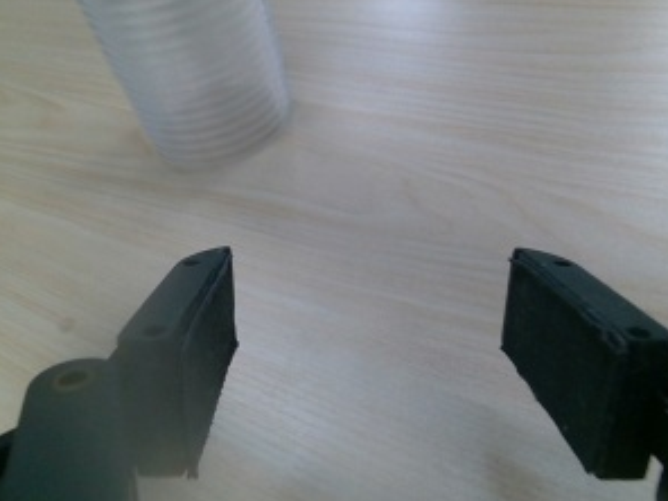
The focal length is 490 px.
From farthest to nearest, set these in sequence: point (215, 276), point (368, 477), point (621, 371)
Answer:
point (368, 477) > point (215, 276) > point (621, 371)

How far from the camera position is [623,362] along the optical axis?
0.218 ft

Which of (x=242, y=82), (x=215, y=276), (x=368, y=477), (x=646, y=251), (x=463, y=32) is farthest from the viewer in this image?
(x=463, y=32)

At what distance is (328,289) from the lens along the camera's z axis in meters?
0.160

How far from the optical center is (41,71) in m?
0.310

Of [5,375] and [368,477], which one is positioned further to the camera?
[5,375]

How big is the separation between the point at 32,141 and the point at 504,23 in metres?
0.254

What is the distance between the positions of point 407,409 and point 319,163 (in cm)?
11.0

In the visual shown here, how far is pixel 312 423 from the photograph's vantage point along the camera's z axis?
0.131 meters

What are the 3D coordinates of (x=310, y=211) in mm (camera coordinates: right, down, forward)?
(-9, -15, 185)

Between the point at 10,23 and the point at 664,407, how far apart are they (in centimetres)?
47.8

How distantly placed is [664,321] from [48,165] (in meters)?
0.257

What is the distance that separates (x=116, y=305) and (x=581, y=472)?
0.485 ft

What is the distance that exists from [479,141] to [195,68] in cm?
11.3

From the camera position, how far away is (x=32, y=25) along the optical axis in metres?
0.366

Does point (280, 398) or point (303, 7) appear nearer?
point (280, 398)

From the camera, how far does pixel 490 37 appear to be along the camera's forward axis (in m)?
0.248

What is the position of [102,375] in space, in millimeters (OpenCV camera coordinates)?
(-31, 17, 64)

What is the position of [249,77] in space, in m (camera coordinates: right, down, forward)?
(-0.034, -0.069, 0.195)

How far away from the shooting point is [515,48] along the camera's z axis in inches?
9.34

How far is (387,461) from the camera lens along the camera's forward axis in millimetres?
122

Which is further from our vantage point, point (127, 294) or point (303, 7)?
point (303, 7)

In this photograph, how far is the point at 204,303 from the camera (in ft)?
0.260
